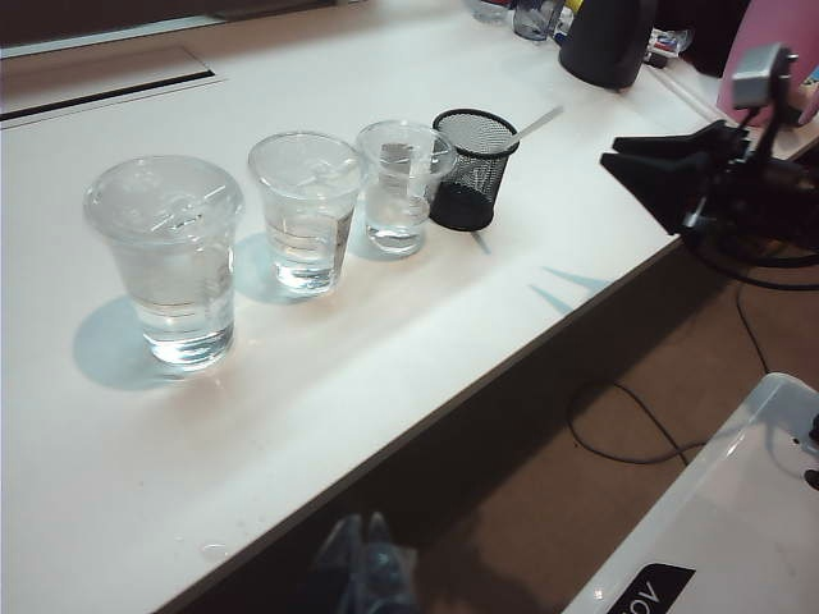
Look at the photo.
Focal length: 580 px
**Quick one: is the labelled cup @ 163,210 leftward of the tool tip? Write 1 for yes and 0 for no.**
1

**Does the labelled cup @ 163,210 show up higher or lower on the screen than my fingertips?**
higher

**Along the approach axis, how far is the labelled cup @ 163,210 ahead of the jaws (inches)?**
11.6 inches

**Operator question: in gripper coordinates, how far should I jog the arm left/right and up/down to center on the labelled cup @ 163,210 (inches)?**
left 6.3 inches; down 1.9 inches

